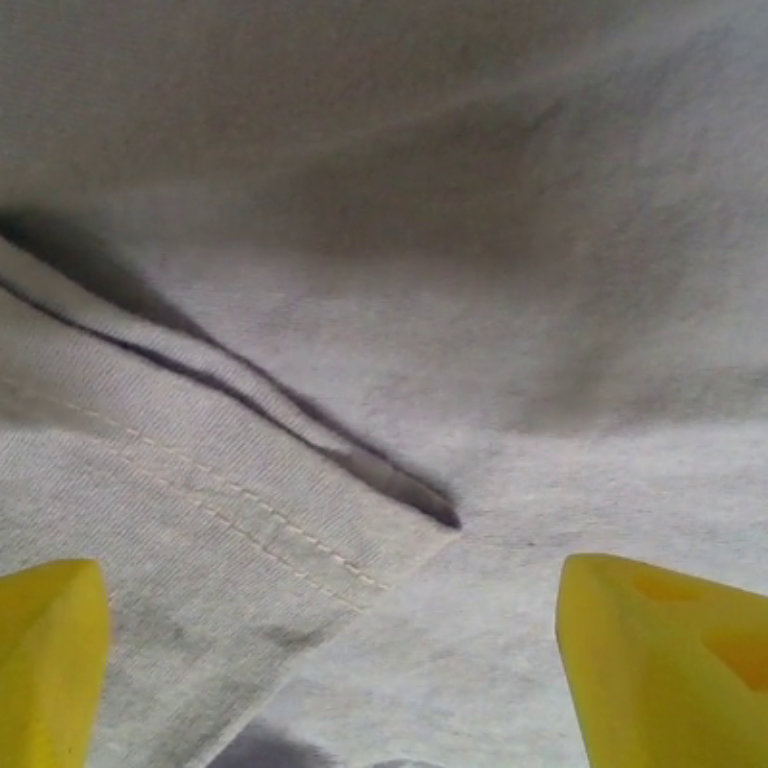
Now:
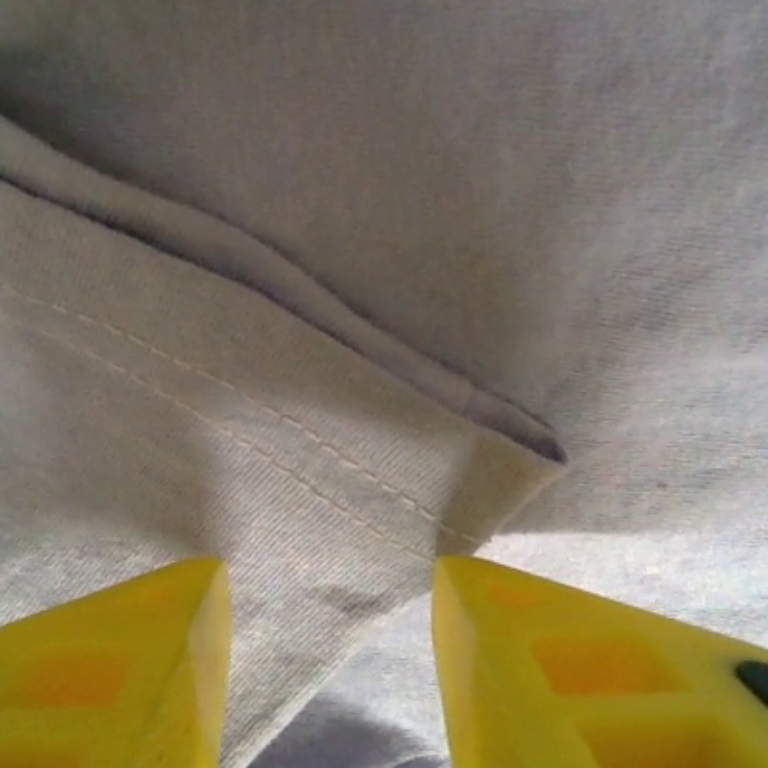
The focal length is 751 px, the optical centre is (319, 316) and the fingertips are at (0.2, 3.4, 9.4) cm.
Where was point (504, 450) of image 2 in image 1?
[412, 518]
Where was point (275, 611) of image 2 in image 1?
[224, 647]
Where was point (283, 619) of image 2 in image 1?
[230, 653]
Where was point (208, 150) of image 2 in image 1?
[215, 298]
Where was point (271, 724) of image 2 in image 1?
[217, 742]
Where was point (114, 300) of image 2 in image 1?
[116, 399]
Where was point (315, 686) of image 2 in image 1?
[255, 709]
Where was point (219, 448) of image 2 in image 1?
[188, 514]
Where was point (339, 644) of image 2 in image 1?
[276, 673]
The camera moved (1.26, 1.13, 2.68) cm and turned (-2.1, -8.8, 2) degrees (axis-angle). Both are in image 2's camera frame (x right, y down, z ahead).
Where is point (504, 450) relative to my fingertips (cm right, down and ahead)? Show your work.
Same point in image 1: (412, 518)
Lens distortion: small
With the camera's turn undone = (412, 518) rotated by (2.1, 8.8, -2) degrees = (538, 489)
Shift in y = 489 − 450 = 39 px
Pixels from centre = 489 − 316 = 173 px
Depth = (focal length × move down − pixels from centre × move ahead) ÷ shift = (751 × 1.13 − 173 × 2.68) ÷ 39 = (848.63 − 463.64) ÷ 39 = 384.99 ÷ 39 = 9.9 cm
Right of the camera = (x − centre x) × depth ÷ focal length = (504 − 319) × 9.9 ÷ 751 = 2.4 cm
Down from the camera = (y − centre y) × depth ÷ focal length = (450 − 316) × 9.9 ÷ 751 = 1.8 cm
Offset = (right, down, depth) − fingertips = (2.4, 1.8, 9.9) − (0.2, 3.4, 9.4) = (2.2, -1.6, 0.5) cm
Between the fingers? maybe
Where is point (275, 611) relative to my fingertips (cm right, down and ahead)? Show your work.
Same point in image 1: (224, 647)
Lens distortion: small
With the camera's turn undone = (224, 647) rotated by (2.1, 8.8, -2) degrees = (351, 614)
Shift in x = 351 − 275 = 76 px
Pixels from centre = 351 − 319 = 32 px
Depth = (focal length × move right − pixels from centre × move ahead) ÷ shift = (751 × 1.26 − 32 × 2.68) ÷ 76 = (946.26 − 85.76) ÷ 76 = 860.5 ÷ 76 = 11.3 cm
Right of the camera = (x − centre x) × depth ÷ focal length = (275 − 319) × 11.3 ÷ 751 = -0.7 cm
Down from the camera = (y − centre y) × depth ÷ focal length = (611 − 316) × 11.3 ÷ 751 = 4.4 cm
Offset = (right, down, depth) − fingertips = (-0.7, 4.4, 11.3) − (0.2, 3.4, 9.4) = (-0.9, 1.0, 1.9) cm
Between the fingers? maybe
